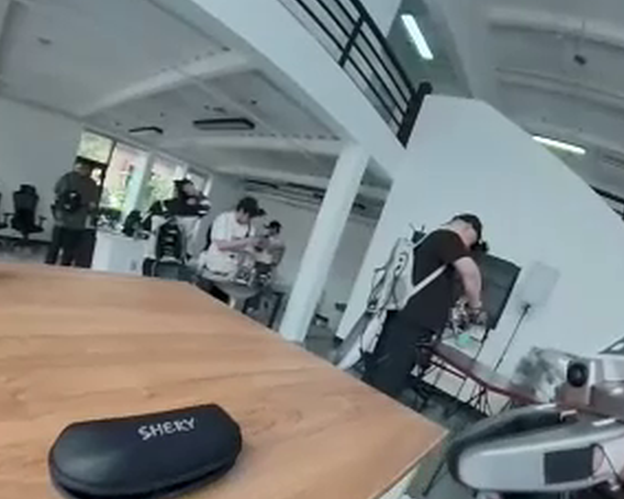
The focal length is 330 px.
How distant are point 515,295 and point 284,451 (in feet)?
10.671

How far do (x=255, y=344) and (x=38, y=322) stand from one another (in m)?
0.420

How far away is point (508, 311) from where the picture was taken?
289.2 cm

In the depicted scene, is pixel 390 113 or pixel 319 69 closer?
pixel 319 69

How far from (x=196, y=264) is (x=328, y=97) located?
1.946m

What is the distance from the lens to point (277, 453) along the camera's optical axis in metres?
0.313

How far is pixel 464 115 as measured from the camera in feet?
12.376

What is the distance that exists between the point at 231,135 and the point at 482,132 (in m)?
3.089

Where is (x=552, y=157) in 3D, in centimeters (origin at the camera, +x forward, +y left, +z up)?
(311.2, -241.2, 108.7)

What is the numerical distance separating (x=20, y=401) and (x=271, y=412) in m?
0.304

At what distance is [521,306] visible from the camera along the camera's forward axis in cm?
283.9

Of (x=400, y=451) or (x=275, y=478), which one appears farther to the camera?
(x=400, y=451)

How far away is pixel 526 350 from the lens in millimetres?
2685

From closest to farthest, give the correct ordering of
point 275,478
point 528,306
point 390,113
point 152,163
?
point 275,478, point 528,306, point 390,113, point 152,163

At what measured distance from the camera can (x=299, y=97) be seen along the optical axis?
10.209 ft

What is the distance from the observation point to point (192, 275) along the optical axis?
294.6 cm

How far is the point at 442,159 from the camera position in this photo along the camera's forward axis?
148.10 inches

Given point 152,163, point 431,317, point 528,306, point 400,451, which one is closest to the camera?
point 400,451

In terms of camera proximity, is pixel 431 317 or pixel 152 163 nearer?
pixel 431 317

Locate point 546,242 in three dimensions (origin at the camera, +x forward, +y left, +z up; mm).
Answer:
(2896, -2220, 185)

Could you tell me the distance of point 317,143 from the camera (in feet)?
13.375

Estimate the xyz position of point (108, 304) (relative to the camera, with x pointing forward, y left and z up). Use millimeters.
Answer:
(637, 428, -94)

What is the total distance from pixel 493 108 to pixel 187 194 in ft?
11.107
